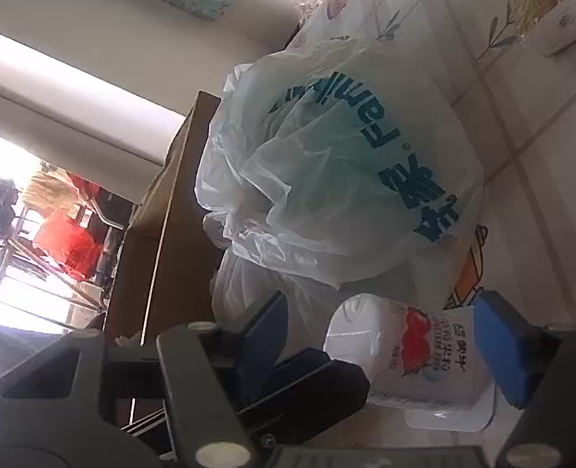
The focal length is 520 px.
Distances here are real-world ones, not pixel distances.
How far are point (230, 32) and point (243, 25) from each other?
0.223ft

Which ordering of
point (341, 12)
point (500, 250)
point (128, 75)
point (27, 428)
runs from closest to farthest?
point (27, 428) < point (500, 250) < point (341, 12) < point (128, 75)

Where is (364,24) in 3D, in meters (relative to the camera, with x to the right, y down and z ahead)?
(0.074, -0.212, 0.503)

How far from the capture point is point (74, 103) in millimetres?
1752

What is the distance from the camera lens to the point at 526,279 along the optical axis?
0.22 m

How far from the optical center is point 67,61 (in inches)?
63.99

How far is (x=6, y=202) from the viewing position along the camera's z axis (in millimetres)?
2356

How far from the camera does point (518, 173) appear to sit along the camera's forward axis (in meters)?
0.25

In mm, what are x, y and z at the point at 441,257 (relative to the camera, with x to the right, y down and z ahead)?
(79, 13, 267)

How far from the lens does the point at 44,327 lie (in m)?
2.57

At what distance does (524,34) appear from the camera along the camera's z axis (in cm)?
23.1

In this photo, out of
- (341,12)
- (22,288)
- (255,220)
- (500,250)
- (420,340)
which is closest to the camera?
(420,340)

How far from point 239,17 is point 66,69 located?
2.576 ft

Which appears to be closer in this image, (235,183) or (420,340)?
(420,340)

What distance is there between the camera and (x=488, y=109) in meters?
0.28

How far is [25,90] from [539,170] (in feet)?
6.21

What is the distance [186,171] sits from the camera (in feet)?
1.49

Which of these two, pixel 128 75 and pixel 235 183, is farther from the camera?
pixel 128 75

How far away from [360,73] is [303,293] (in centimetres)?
13.1

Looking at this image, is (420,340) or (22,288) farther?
(22,288)

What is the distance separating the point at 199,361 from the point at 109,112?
185.4cm

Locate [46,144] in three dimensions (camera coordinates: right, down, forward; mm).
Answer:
(-894, -299, 1777)

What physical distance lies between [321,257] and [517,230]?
0.10m
